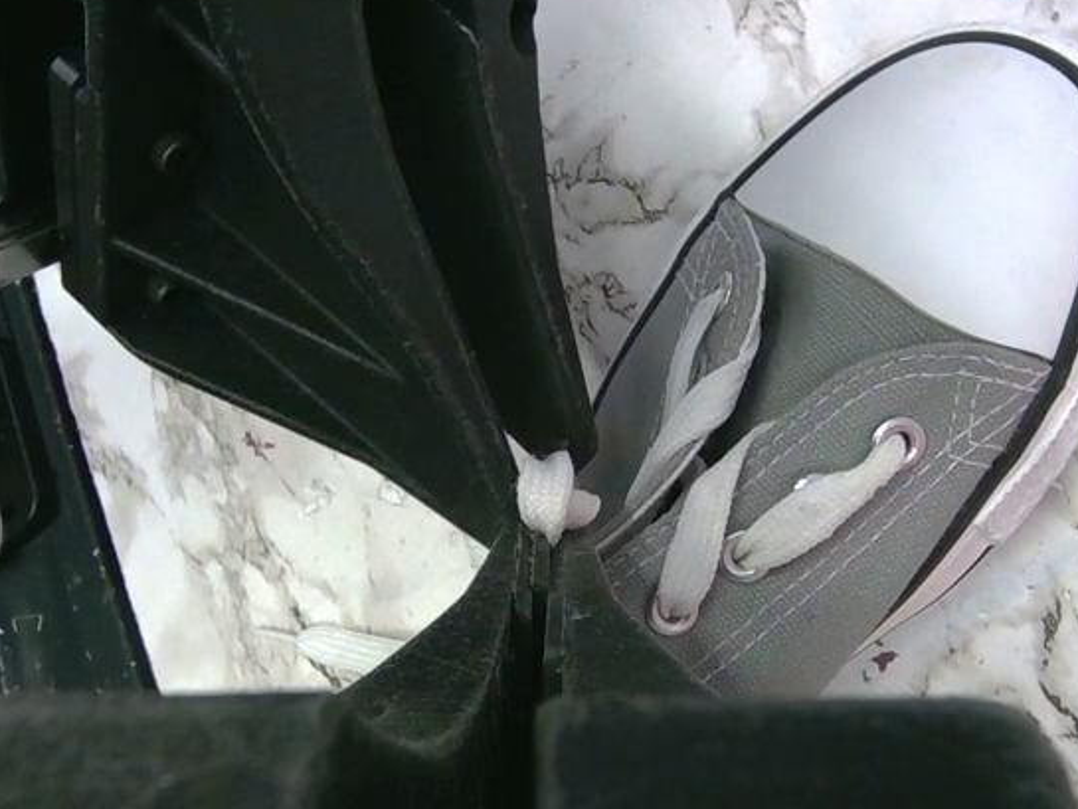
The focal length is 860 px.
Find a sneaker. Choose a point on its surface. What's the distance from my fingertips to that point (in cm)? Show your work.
Where the fingertips would meet: at (553, 543), depth ≈ 14.9 cm
Sneaker: at (855, 384), depth ≈ 14.6 cm
Forward = object depth − fingertip depth = 14.6 − 14.9 = -0.3 cm
Right of the fingertips ≈ 5.2 cm
Down from the fingertips ≈ -2.7 cm
Total distance = √(forward² + right² + down²) = √((-0.3)² + 5.2² + (-2.7)²) = 5.9 cm
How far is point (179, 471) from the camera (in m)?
0.294
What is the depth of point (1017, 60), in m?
0.149
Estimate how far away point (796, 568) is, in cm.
15.0
